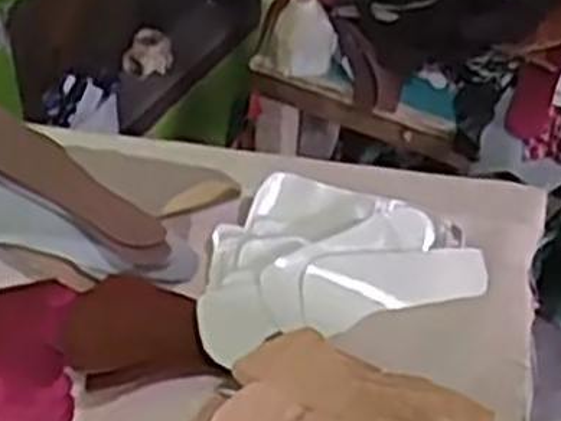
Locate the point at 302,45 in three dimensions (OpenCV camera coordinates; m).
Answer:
(0.027, -0.196, 1.296)

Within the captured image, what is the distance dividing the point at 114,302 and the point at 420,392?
260 mm

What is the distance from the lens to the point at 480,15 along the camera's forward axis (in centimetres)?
128.3

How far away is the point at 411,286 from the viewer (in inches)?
35.74

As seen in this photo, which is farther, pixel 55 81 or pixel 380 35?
pixel 55 81

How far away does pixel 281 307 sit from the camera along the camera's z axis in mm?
902

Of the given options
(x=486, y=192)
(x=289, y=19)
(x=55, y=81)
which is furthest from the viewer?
(x=55, y=81)

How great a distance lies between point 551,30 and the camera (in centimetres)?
128.0

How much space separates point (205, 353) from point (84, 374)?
0.09 m

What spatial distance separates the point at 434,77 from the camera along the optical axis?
4.295ft

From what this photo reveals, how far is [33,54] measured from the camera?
5.024 feet

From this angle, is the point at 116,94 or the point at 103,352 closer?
the point at 103,352

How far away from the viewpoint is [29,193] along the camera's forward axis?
93.4 cm

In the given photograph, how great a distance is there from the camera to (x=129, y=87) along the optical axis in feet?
5.66

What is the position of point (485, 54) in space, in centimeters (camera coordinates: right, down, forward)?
(24.2, -18.5, 126.5)

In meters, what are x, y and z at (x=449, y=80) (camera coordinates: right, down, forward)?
(0.204, -0.158, 1.300)

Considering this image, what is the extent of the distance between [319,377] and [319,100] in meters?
0.59

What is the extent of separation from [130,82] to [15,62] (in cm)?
29.1

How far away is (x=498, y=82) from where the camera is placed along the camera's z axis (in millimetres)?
1246

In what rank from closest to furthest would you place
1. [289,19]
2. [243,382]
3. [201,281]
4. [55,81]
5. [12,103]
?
[243,382]
[201,281]
[289,19]
[12,103]
[55,81]

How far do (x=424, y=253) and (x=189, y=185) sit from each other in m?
0.22

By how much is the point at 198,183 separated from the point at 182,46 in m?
1.10
